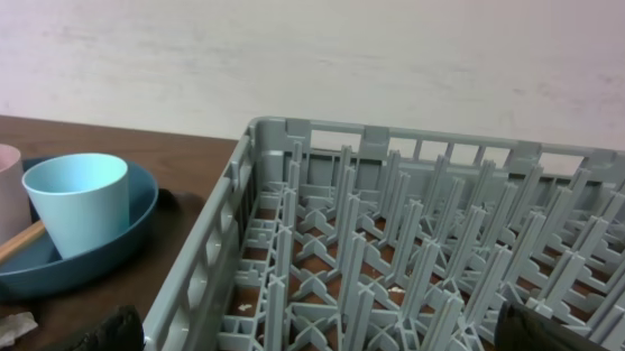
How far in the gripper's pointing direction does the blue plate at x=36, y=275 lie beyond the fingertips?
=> approximately 5.6 in
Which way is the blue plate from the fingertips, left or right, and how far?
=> left by 7.9 in
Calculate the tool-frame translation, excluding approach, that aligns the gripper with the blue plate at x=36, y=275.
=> left by 7.9 in / down by 3.4 in
